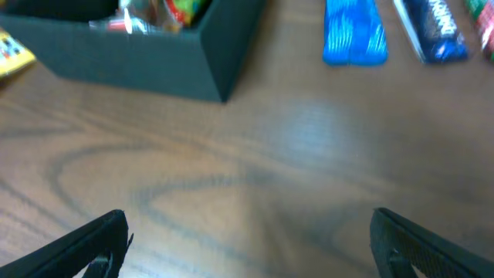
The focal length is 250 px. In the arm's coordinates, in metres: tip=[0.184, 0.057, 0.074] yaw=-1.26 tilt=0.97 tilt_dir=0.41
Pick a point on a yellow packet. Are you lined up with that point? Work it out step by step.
Yellow packet: pixel (18, 57)
Spot straight below the gripper: (262, 254)
Offset right in the image ≈ -0.286 m
Offset up in the image ≈ 0.214 m
Image right, in the arm's axes = (cos(yaw), sin(yaw)) = (cos(-1.26), sin(-1.26)) = (0.306, -0.952)
Image up, in the arm's axes = (-sin(yaw), cos(yaw)) = (0.952, 0.306)
Move = offset right × image right + offset up × image up = -0.286 × (0.306, -0.952) + 0.214 × (0.952, 0.306) = (0.116, 0.338) m
Target = tip + move = (0.184, 0.057) + (0.116, 0.338) = (0.300, 0.395) m
Distance to move = √(0.116² + 0.338²) = 0.357 m
Lined up (within 0.02 m)? 0.357 ≥ 0.02, so no
